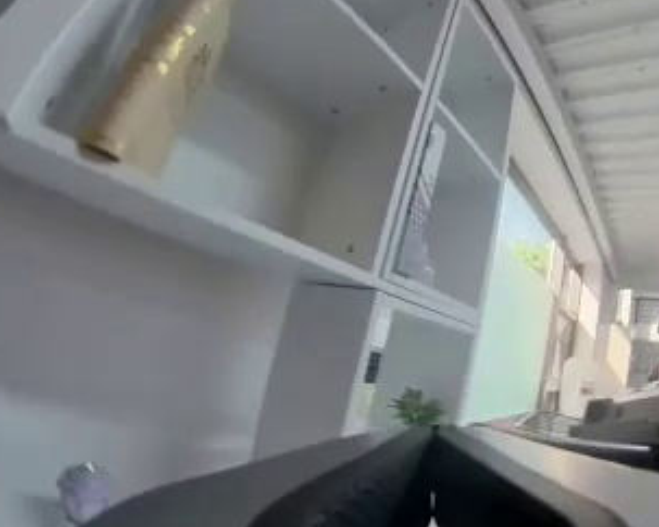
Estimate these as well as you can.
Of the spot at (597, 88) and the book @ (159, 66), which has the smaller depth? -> The book @ (159, 66) is closest.
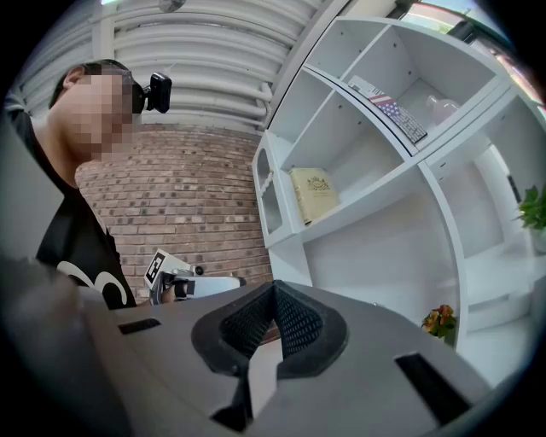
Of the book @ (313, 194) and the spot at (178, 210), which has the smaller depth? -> The book @ (313, 194) is closest.
